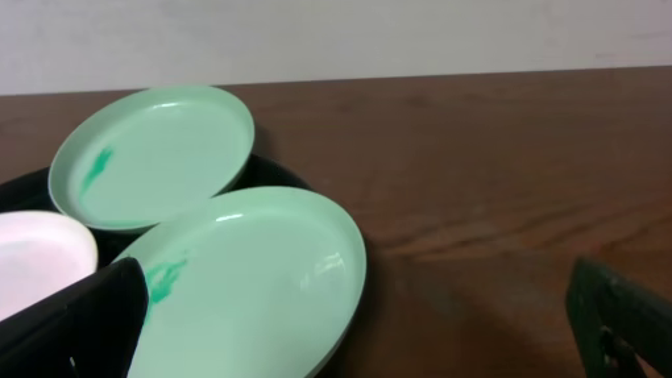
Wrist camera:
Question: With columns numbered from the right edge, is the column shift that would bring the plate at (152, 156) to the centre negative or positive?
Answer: negative

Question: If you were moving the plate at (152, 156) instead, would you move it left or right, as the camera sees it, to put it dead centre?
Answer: right

